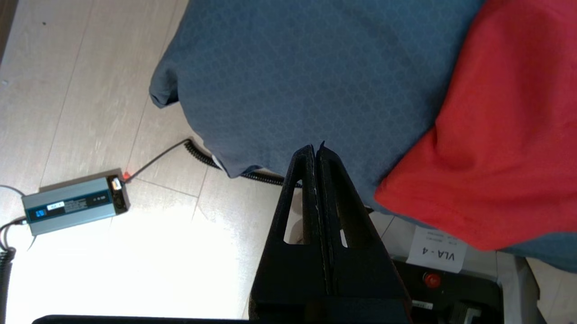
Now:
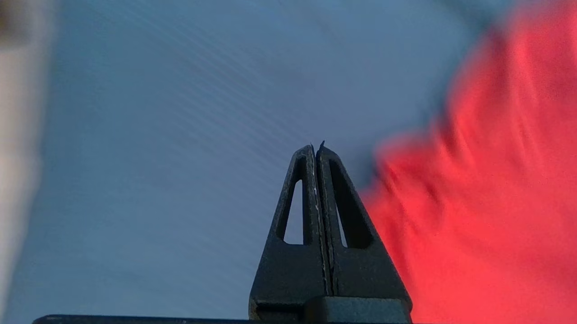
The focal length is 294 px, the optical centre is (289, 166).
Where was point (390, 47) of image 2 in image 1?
out of view
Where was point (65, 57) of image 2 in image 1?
out of view
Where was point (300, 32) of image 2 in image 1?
out of view
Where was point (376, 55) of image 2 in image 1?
out of view
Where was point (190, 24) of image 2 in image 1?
out of view
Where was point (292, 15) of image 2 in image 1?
out of view
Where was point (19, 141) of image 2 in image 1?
out of view
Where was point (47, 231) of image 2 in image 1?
out of view
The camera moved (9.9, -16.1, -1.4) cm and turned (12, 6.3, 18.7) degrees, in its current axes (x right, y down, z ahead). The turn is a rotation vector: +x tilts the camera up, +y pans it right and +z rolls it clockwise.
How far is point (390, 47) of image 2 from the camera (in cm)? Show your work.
Same point in image 1: out of view, so can't triangulate
Estimated depth ≈ 26.7 cm
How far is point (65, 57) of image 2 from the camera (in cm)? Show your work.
Same point in image 1: out of view, so can't triangulate
Estimated depth ≈ 23.4 cm
